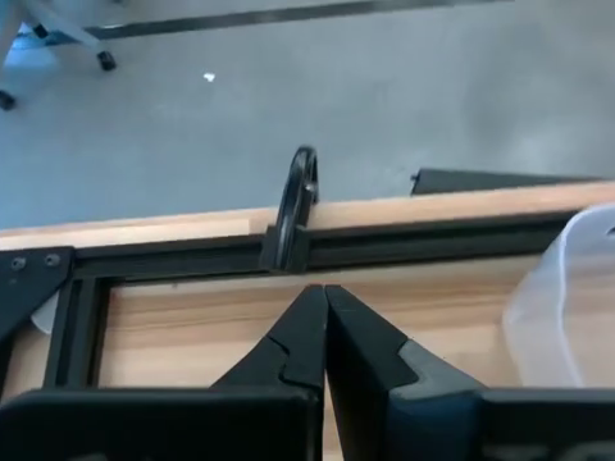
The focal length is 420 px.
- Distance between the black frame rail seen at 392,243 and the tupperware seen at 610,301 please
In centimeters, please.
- 12.1cm
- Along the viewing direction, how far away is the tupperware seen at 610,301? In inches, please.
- 9.0in
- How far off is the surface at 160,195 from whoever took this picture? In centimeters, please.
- 127.1cm
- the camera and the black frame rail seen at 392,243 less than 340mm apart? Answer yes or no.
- Yes
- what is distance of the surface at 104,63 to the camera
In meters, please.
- 1.506m
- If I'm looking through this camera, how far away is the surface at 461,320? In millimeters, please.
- 229mm
